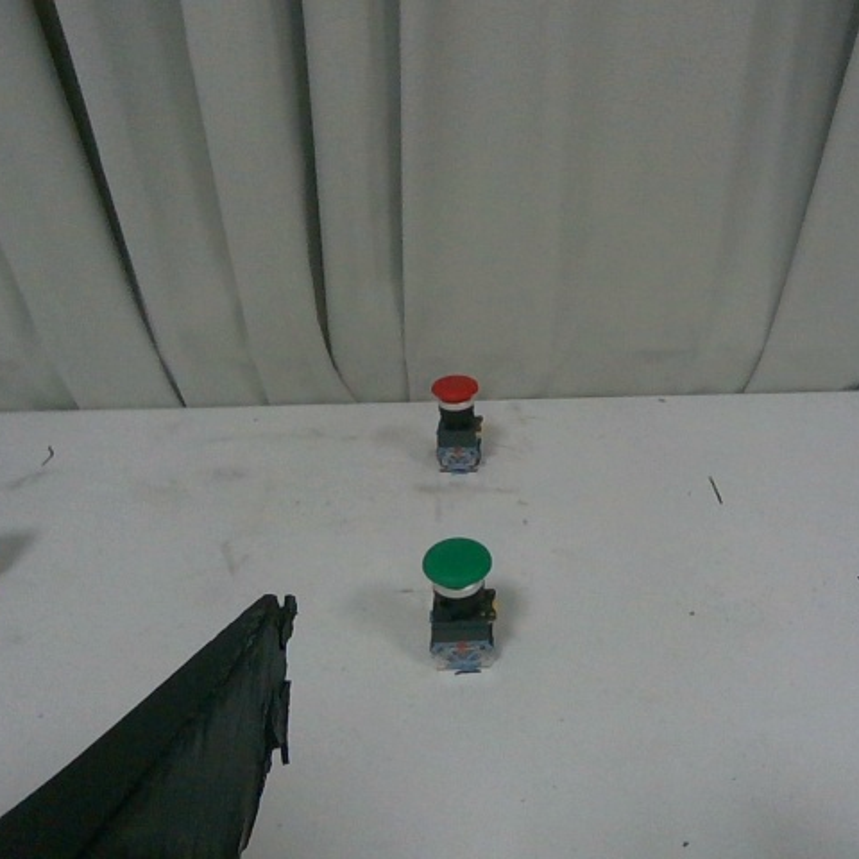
(1) Can you confirm the green button at [459, 609] lies to the right of the end effector?
Solution: no
(2) How far does the hand have to reach forward to get level with the green button at [459, 609]?
Solution: 8.6 inches
(3) need the TCP aimed at the green button at [459, 609], camera frame up or down?
Solution: down
